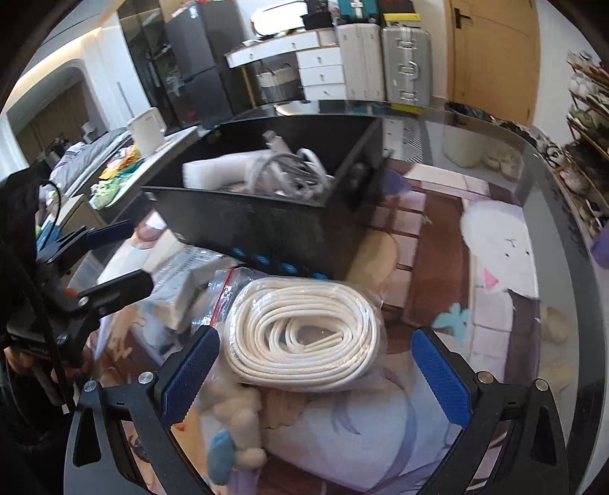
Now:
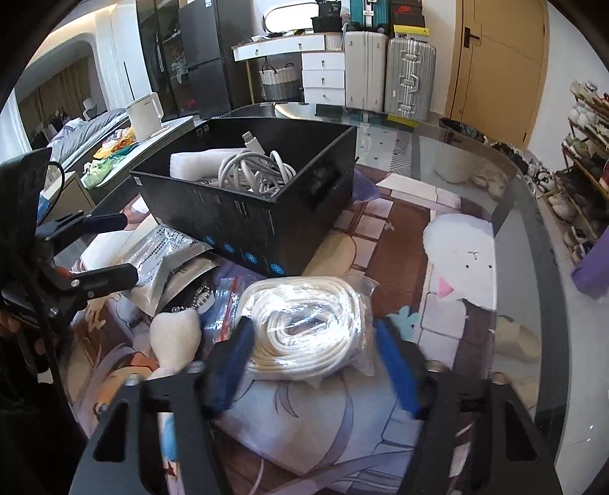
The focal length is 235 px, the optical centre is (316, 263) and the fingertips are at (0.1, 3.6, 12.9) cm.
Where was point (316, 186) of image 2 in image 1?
[353, 184]
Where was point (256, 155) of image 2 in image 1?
[285, 155]
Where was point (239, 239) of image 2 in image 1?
[276, 248]
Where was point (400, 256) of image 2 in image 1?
[443, 251]
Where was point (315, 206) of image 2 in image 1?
[357, 205]
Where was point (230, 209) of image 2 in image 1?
[265, 216]
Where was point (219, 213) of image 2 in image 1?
[251, 222]
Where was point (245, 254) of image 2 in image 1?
[281, 265]
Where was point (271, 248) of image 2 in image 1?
[313, 255]
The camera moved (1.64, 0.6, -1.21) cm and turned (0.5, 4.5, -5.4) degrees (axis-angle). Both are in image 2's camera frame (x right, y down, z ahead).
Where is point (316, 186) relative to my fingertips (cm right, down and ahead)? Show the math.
In image 1: (353, 184)
Lens distortion: too large to triangulate
Estimated depth ≈ 13.8 cm
Right of the camera ≈ 0.0 cm
Down from the camera ≈ -4.7 cm
Offset = (right, down, depth) − fingertips = (0.0, -4.7, 13.8) − (0.1, 3.6, 12.9) = (-0.1, -8.3, 0.9) cm
Between the fingers? no
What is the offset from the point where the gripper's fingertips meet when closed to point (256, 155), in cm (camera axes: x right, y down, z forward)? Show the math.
In image 1: (285, 155)
Lens distortion: too large to triangulate
Estimated depth ≈ 12.8 cm
Right of the camera ≈ -3.6 cm
Down from the camera ≈ -6.6 cm
Offset = (right, down, depth) − fingertips = (-3.6, -6.6, 12.8) − (0.1, 3.6, 12.9) = (-3.7, -10.2, -0.1) cm
Between the fingers? no
